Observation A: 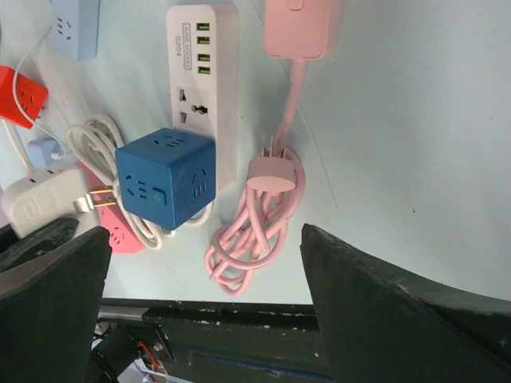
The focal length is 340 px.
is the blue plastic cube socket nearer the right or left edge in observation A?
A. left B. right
A.
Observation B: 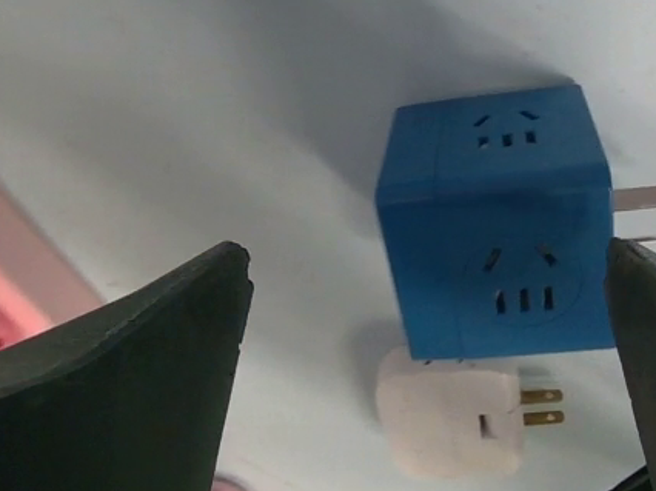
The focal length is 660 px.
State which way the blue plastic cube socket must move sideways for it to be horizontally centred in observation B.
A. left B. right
A.
